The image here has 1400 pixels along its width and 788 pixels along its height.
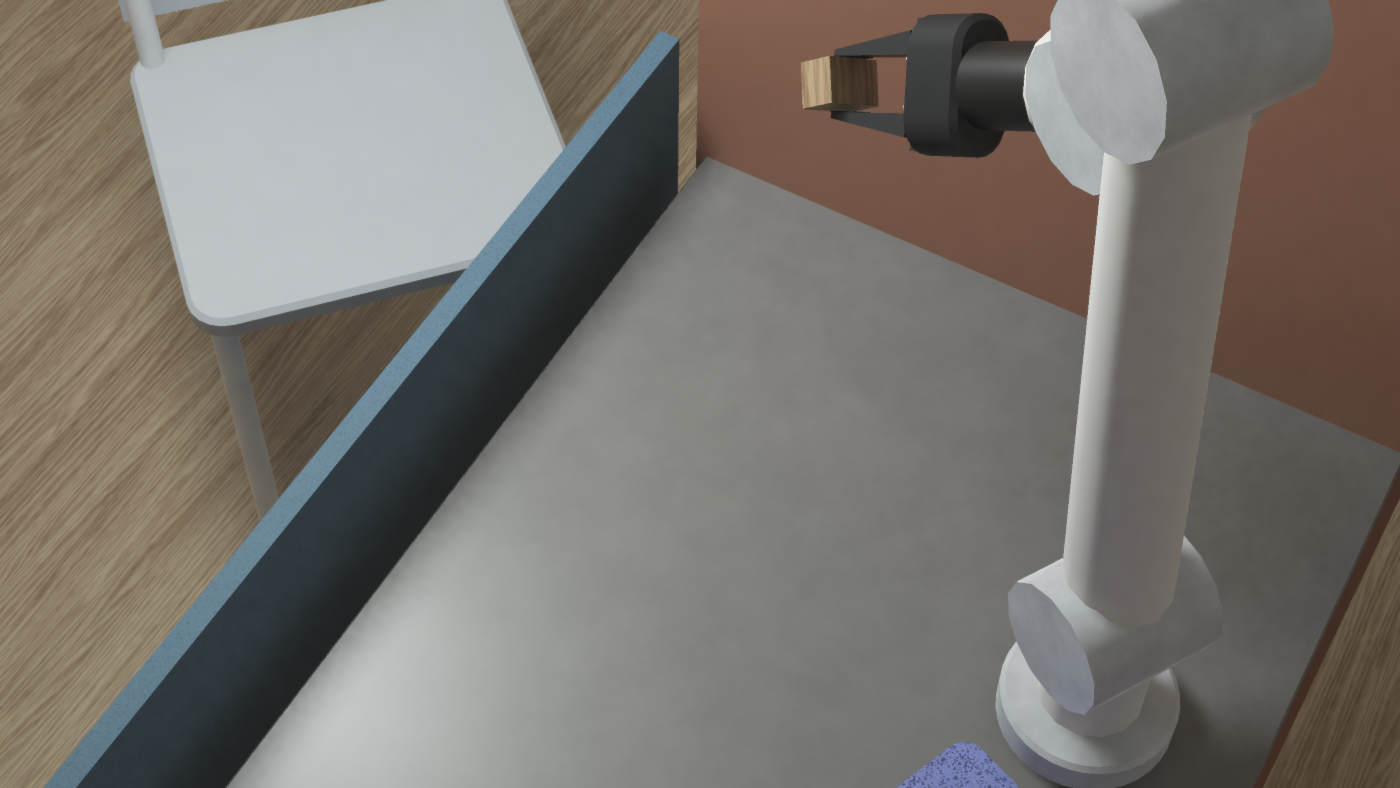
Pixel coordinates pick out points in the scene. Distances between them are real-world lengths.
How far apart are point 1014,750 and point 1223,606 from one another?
22.7 cm

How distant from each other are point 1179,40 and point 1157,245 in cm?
16.1

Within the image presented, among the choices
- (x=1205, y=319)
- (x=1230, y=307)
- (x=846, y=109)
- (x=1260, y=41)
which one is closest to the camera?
(x=1260, y=41)

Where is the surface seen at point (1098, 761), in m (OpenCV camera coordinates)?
(0.302, 0.279, 1.711)

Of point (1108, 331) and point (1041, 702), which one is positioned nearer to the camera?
point (1108, 331)

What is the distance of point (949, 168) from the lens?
1959mm

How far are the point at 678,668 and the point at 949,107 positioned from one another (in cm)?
50.9

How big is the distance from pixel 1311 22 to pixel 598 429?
84.5cm

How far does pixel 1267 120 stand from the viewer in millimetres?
1734

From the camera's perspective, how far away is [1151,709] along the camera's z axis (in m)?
1.738

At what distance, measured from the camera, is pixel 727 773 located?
1740 millimetres

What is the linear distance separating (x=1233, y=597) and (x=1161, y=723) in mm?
161

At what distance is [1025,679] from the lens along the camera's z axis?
1752mm

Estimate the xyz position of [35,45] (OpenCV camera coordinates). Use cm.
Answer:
(-94.6, -49.6, 321.4)

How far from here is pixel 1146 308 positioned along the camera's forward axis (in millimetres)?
1371

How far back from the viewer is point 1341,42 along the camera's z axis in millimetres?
1643

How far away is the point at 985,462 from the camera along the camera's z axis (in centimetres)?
191.6

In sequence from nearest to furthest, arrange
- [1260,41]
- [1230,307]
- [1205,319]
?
[1260,41] < [1205,319] < [1230,307]

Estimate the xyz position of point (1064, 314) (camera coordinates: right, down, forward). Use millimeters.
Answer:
(325, -71, 2013)

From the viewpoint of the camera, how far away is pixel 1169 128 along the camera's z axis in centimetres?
122.3

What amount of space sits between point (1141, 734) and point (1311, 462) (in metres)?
0.335
